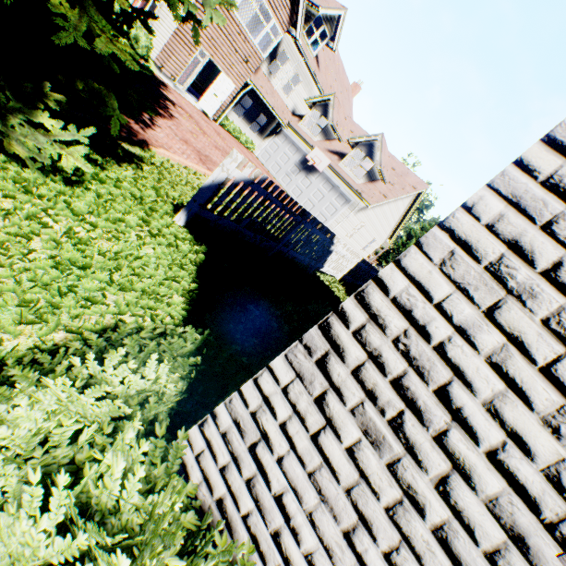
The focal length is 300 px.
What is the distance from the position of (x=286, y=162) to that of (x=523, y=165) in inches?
902

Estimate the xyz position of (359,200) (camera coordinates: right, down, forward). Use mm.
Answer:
(5060, -5404, 19372)

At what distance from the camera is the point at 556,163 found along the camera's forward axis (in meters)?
1.09

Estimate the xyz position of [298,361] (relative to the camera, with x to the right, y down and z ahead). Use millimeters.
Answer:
(79, 392, 1475)

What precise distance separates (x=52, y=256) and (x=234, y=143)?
60.1 feet

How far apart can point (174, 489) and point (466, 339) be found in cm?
155

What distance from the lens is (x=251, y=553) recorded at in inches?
52.3

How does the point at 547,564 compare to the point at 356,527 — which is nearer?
the point at 547,564

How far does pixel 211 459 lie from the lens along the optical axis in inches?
64.8

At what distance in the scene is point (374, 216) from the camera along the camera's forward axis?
72.0 ft

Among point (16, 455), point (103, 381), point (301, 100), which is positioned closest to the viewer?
point (16, 455)

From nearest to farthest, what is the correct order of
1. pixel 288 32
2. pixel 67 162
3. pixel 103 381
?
1. pixel 103 381
2. pixel 67 162
3. pixel 288 32

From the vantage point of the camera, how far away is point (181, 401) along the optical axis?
7.03 feet

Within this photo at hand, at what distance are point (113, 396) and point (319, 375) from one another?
1.30 meters

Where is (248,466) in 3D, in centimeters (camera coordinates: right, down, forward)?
(-18, 95, 154)

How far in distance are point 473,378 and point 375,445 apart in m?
0.49

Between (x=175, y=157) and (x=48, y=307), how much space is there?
7.06 m

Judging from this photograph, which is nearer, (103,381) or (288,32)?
(103,381)

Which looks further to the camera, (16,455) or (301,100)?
(301,100)

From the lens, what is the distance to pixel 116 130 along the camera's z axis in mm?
4641

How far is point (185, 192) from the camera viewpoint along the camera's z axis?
24.1ft

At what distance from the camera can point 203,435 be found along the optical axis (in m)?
1.69

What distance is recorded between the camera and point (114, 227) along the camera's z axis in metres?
3.56
